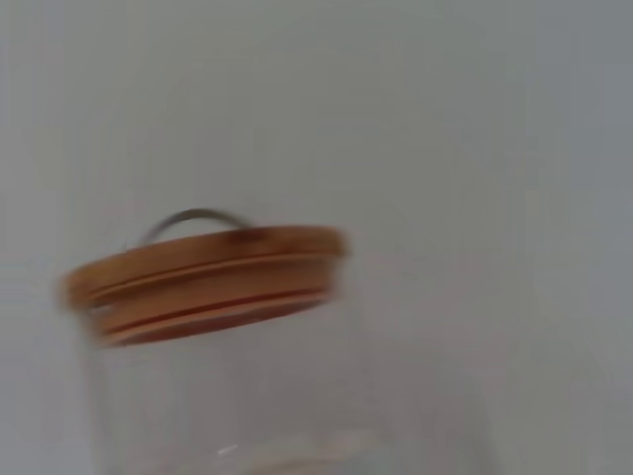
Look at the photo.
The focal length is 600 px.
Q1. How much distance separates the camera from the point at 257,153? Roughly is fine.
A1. 15 inches

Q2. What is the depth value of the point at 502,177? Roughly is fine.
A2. 15 inches

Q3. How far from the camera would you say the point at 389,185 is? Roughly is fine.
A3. 15 inches

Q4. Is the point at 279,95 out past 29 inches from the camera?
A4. no

